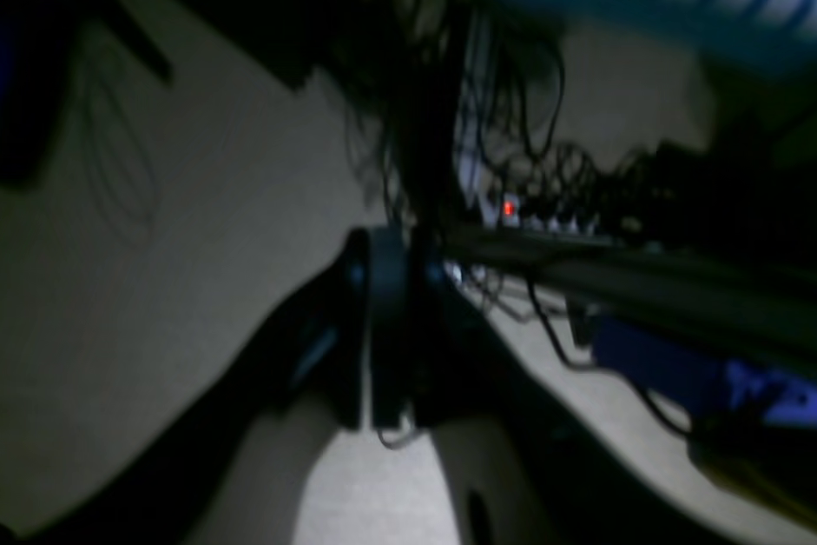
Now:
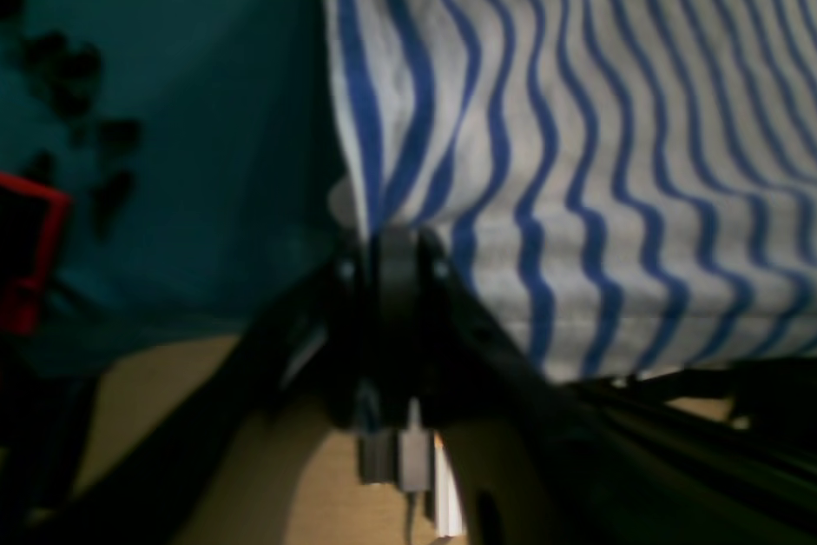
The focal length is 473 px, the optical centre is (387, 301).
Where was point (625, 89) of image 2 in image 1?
out of view
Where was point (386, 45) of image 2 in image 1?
out of view
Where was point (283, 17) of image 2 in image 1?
out of view
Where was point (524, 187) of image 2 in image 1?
out of view
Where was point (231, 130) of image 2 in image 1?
out of view
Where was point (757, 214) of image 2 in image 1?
out of view
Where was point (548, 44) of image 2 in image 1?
out of view
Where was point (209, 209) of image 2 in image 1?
out of view
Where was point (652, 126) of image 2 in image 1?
out of view
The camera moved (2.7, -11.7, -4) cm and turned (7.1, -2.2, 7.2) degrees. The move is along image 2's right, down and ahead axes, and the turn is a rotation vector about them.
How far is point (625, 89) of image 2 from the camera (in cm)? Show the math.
Match in image 1: out of view, so can't triangulate
Estimated depth: about 20.5 cm
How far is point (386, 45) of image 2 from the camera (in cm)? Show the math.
Match in image 1: out of view, so can't triangulate
Estimated depth: about 17.7 cm
